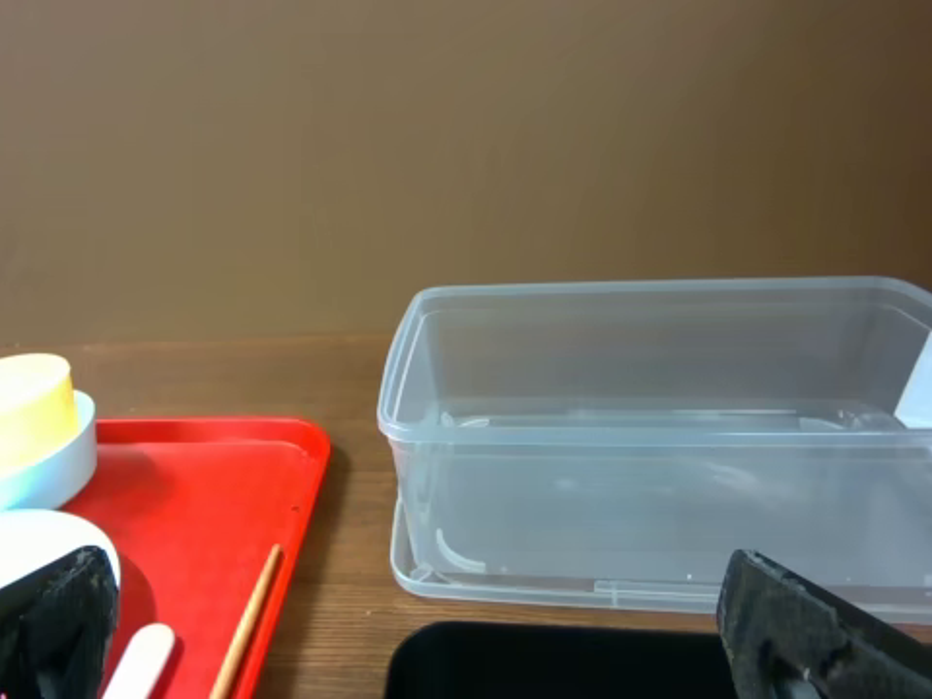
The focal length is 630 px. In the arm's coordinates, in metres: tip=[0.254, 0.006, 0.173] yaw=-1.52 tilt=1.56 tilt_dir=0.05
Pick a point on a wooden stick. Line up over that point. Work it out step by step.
Wooden stick: at (243, 632)
Where the gripper would land: below the image
Gap right in the image ≈ -0.099 m
Gap up in the image ≈ 0.146 m
Image right, in the arm's axes = (cos(yaw), sin(yaw)) = (cos(-1.52), sin(-1.52)) = (0.051, -0.999)
Image up, in the arm's axes = (-sin(yaw), cos(yaw)) = (0.999, 0.051)
Move = gap right · image right + gap up · image up = -0.099 · (0.051, -0.999) + 0.146 · (0.999, 0.051) = (0.141, 0.106) m
New position = tip + move = (0.254, 0.006) + (0.141, 0.106) = (0.395, 0.112) m
Distance to move = √(0.141² + 0.106²) = 0.176 m
Lined up already (within 0.02 m)? 0.176 ≥ 0.02, so no
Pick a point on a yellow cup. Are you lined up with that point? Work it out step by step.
Yellow cup: at (2, 408)
Where the gripper would land: below the image
Gap right in the image ≈ -0.248 m
Gap up in the image ≈ 0.236 m
Image right, in the arm's axes = (cos(yaw), sin(yaw)) = (cos(-1.52), sin(-1.52)) = (0.051, -0.999)
Image up, in the arm's axes = (-sin(yaw), cos(yaw)) = (0.999, 0.051)
Move = gap right · image right + gap up · image up = -0.248 · (0.051, -0.999) + 0.236 · (0.999, 0.051) = (0.223, 0.260) m
New position = tip + move = (0.254, 0.006) + (0.223, 0.260) = (0.477, 0.266) m
Distance to move = √(0.223² + 0.260²) = 0.343 m
Lined up (within 0.02 m)? 0.343 ≥ 0.02, so no
